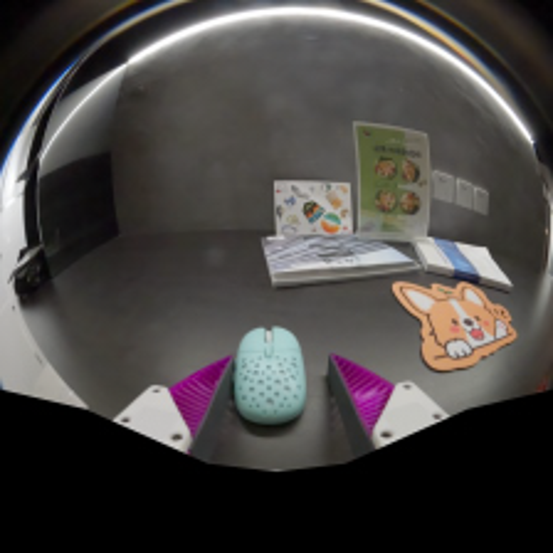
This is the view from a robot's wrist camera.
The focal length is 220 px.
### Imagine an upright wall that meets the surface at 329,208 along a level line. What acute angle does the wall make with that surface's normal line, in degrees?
74

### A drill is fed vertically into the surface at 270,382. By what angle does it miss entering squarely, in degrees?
26

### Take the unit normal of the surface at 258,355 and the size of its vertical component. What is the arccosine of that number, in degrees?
6

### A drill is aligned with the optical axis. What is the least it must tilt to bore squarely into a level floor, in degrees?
63

